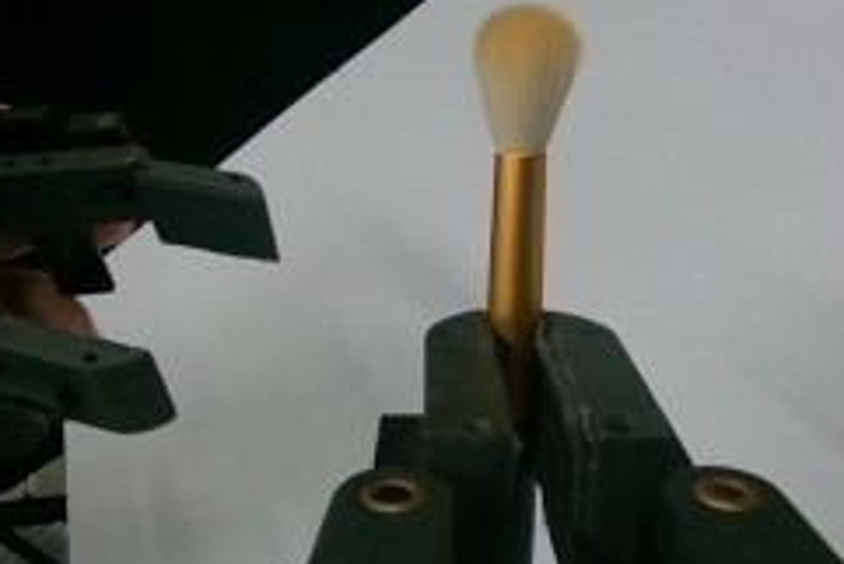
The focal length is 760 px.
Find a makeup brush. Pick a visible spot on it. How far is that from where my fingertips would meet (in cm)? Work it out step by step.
Where the fingertips would meet: at (507, 372), depth ≈ 11.2 cm
Makeup brush: at (527, 47), depth ≈ 7.8 cm
Ahead = object depth − fingertip depth = 7.8 − 11.2 = -3.4 cm
Right of the fingertips ≈ -0.1 cm
Down from the fingertips ≈ -3.5 cm
Straight-line distance = √(ahead² + right² + down²) = √((-3.4)² + (-0.1)² + (-3.5)²) = 4.9 cm
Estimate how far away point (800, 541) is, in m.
0.062
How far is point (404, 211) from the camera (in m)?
0.381
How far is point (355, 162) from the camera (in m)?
0.436
